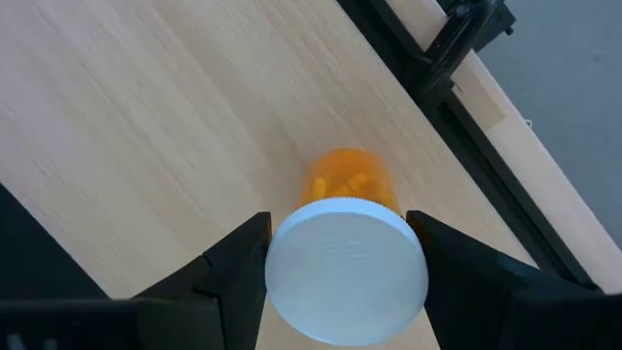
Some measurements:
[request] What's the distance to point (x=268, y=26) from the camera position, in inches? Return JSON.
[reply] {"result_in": 5.9}
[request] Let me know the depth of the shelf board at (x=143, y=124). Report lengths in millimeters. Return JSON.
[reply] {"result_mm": 167}
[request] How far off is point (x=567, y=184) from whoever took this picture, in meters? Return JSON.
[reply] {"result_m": 0.185}
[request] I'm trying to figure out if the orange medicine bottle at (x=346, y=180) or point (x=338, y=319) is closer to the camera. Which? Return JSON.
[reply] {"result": "point (x=338, y=319)"}
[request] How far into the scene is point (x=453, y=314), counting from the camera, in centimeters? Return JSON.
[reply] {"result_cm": 7.7}
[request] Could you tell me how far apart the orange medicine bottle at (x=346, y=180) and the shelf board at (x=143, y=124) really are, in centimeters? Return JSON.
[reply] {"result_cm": 10.5}
